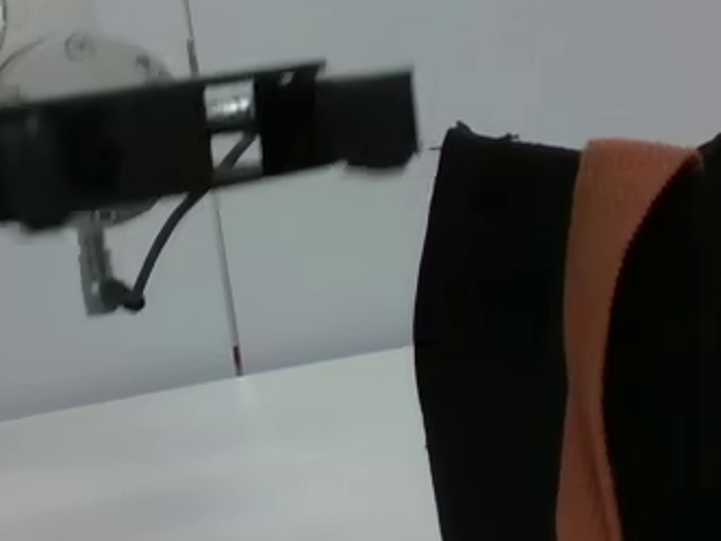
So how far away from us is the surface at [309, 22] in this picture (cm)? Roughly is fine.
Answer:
I'd say 80cm.
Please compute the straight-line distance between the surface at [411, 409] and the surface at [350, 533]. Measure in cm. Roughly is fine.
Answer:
Best guess: 16cm.
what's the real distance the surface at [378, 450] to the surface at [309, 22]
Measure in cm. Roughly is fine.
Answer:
Roughly 28cm in a straight line.
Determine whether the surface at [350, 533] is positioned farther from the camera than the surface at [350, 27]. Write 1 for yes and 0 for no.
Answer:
0
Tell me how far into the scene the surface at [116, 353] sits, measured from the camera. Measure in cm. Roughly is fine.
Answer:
82cm or so.
